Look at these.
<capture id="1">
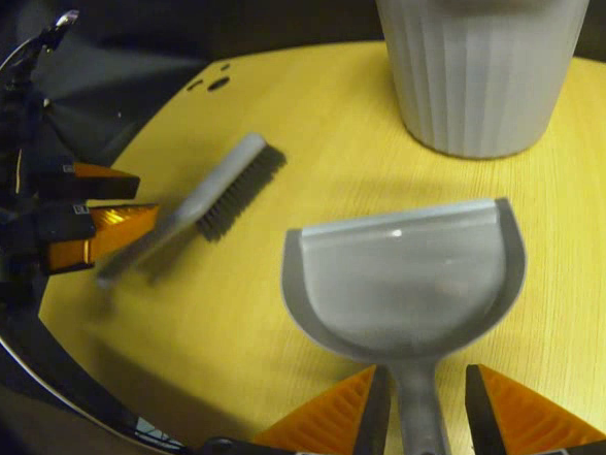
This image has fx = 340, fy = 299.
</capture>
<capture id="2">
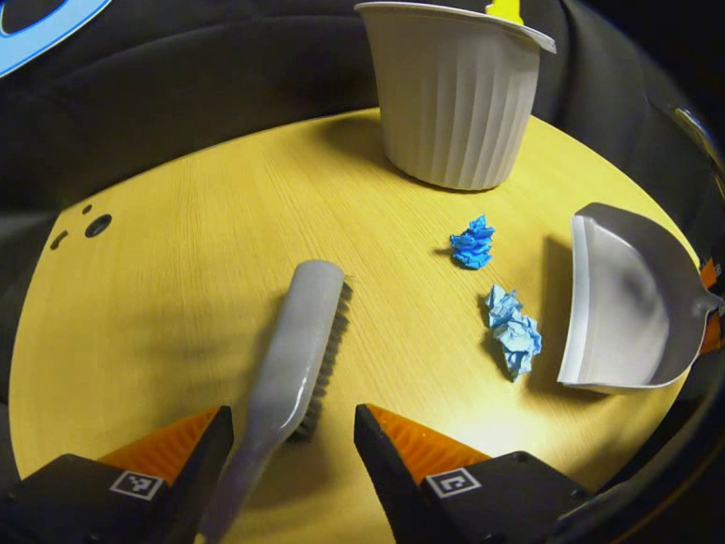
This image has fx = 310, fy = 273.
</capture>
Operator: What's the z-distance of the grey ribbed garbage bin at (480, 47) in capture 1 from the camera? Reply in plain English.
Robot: Around 185 mm.
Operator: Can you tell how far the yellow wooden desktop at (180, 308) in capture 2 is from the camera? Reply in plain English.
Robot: Maybe 235 mm.
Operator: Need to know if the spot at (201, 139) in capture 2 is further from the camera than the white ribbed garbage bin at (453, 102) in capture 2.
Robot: yep
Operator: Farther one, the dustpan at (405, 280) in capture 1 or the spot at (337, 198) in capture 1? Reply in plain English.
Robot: The spot at (337, 198) in capture 1, I'd say.
